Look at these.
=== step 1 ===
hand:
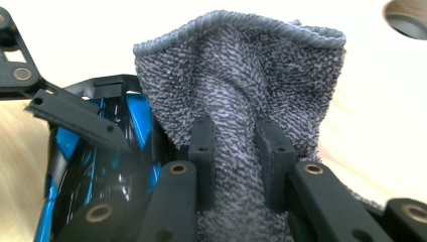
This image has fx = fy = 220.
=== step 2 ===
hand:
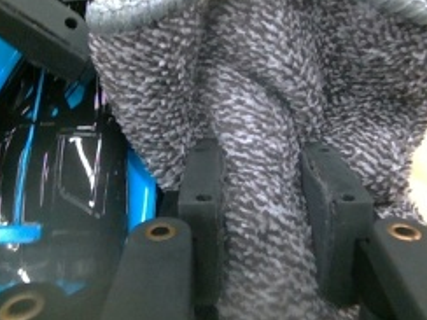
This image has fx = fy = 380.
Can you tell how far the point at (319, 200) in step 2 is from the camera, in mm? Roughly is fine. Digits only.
70
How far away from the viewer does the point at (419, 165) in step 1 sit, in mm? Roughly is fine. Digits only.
127
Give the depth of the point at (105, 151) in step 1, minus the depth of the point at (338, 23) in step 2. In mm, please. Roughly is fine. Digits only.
37
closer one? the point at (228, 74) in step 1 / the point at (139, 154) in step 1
point at (228, 74) in step 1
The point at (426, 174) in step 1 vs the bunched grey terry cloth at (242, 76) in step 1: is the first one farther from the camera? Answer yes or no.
Yes.
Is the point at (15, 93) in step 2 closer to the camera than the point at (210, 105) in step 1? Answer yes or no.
No.
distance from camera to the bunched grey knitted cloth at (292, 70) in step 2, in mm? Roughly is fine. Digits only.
77
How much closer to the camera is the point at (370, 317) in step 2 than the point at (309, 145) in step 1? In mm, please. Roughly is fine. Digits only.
27
